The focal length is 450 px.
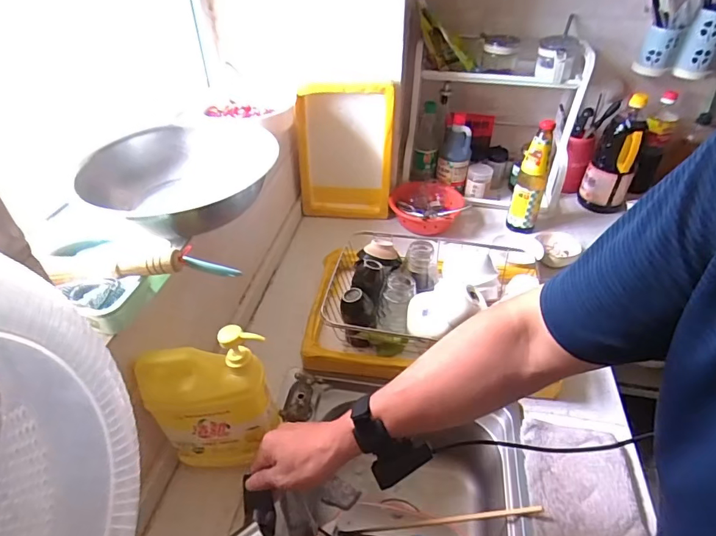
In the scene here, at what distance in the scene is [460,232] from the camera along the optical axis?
118.4 cm

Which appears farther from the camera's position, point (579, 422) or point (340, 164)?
point (340, 164)

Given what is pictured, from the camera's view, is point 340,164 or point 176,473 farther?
point 340,164

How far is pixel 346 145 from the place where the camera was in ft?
3.83

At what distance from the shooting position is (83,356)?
13.8cm

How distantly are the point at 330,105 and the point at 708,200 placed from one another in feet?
2.96

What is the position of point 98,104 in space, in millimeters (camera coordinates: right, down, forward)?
(-605, -382, 1056)

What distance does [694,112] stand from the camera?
1.21 metres

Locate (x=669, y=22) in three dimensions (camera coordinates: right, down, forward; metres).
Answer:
(0.713, -0.562, 1.036)

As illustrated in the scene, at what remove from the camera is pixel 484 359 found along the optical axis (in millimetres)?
435

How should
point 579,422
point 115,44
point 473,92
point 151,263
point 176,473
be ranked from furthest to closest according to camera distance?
point 473,92 > point 115,44 > point 579,422 > point 176,473 > point 151,263

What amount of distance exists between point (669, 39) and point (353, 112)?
2.455 feet

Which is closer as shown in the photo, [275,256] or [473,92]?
[275,256]

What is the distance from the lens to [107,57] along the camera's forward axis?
3.239ft

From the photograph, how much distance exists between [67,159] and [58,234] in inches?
25.27

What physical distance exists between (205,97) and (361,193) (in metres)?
0.45

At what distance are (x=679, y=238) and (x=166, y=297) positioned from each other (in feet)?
2.46

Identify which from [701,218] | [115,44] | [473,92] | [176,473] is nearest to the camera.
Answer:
[701,218]

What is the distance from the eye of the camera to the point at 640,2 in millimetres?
1075

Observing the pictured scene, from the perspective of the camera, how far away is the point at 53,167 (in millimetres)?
1096

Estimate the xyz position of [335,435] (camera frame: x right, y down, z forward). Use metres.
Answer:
(-0.026, 0.189, 0.511)

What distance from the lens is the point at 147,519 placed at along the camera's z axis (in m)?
0.62

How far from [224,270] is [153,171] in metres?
0.34
